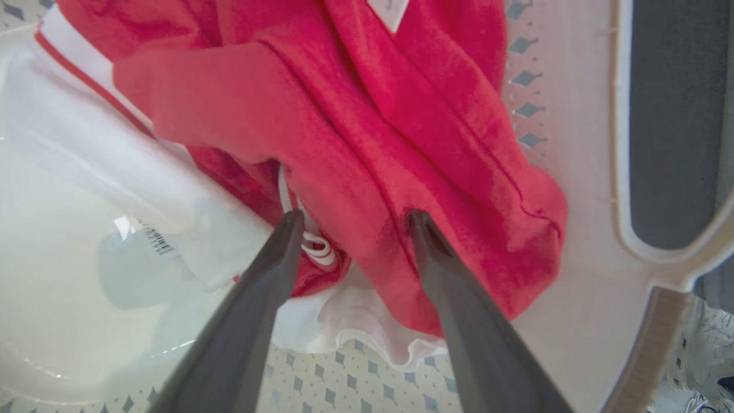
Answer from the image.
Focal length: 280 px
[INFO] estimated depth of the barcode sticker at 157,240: 16 centimetres.
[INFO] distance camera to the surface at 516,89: 10 centimetres.
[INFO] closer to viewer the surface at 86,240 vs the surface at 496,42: The surface at 496,42.
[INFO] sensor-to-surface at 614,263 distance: 10 centimetres.
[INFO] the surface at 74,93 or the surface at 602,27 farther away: The surface at 74,93.
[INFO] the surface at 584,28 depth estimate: 8 centimetres.
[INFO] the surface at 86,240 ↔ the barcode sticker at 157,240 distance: 3 centimetres.
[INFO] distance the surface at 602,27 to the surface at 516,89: 3 centimetres.
